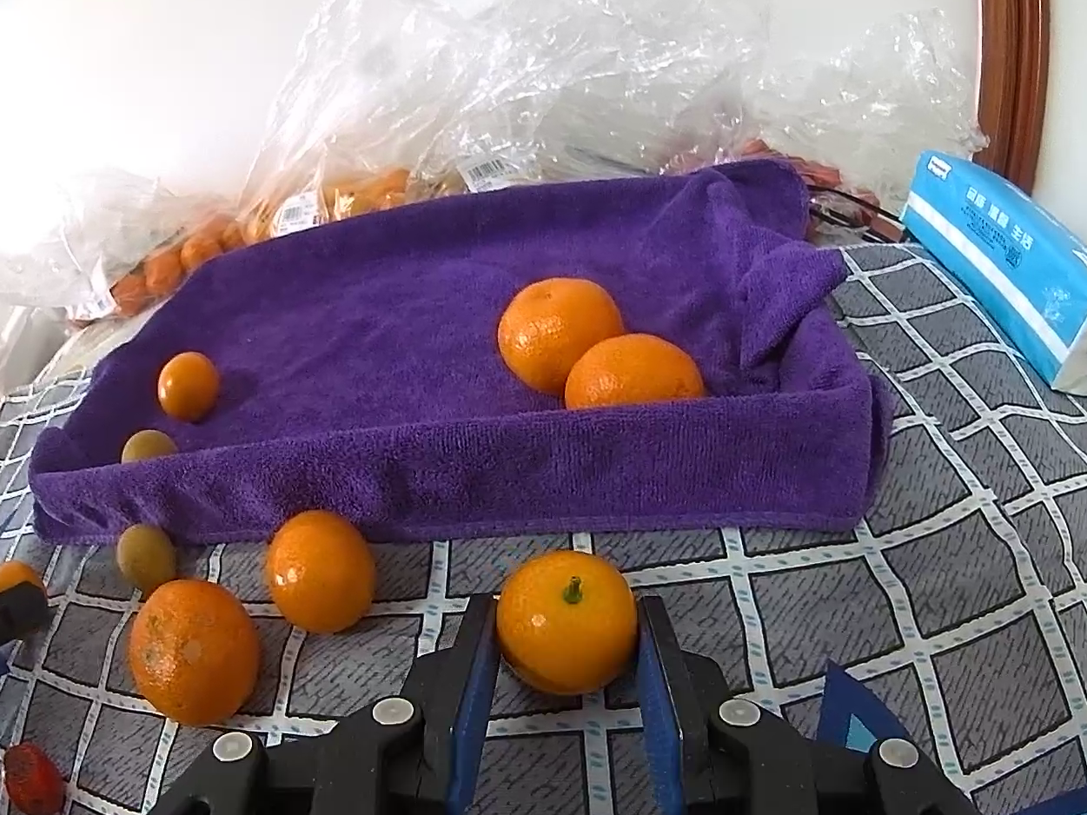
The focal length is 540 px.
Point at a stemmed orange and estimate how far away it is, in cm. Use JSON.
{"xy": [567, 623], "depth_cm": 10.2}
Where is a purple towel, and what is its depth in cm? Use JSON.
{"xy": [400, 336], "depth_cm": 22.9}
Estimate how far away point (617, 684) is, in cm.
11.9
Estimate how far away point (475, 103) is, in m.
0.29
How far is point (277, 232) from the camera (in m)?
0.35
